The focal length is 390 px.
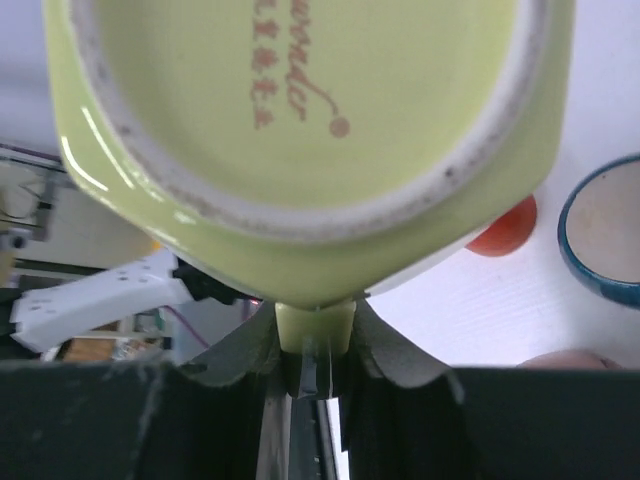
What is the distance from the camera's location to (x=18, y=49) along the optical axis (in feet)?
2.359

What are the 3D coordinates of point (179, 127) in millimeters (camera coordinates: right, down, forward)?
(-24, -20, 65)

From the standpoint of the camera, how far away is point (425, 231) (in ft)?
0.227

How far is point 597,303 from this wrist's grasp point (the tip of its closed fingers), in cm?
21.1

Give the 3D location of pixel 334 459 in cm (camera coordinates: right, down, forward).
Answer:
(1.5, 23.4, 42.3)

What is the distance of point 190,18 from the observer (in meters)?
0.065

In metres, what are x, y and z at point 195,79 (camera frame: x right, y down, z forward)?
(-0.021, -0.028, 0.065)

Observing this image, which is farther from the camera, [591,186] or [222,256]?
[591,186]

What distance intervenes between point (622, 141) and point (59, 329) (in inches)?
22.74

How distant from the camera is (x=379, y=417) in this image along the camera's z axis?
0.162ft

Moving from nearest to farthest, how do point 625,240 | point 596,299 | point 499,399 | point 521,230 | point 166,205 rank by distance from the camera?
point 499,399 < point 166,205 < point 625,240 < point 596,299 < point 521,230

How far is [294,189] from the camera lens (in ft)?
0.217

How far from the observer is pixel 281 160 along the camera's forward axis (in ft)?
0.217

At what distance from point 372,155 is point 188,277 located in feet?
1.496

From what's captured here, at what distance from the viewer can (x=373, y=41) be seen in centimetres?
6.7

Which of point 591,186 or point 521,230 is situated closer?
point 591,186

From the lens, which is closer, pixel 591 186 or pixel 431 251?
pixel 431 251

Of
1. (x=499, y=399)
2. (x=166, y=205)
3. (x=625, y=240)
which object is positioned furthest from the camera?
(x=625, y=240)

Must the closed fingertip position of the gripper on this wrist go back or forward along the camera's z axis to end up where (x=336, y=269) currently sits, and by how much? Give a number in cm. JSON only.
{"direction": "back", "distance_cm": 7.9}

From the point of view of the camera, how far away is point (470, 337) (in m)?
0.319

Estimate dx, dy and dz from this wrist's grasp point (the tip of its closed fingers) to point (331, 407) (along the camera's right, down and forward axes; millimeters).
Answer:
(13, 166, 291)

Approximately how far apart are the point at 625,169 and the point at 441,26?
7.57 inches

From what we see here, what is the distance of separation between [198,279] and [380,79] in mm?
460

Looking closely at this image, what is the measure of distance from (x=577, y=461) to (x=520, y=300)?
296 mm

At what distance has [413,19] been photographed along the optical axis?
6.7cm

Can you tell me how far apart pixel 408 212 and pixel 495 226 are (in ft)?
0.815

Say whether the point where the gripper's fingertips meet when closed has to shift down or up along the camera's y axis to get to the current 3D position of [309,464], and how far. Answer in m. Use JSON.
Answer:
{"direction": "down", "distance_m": 0.239}
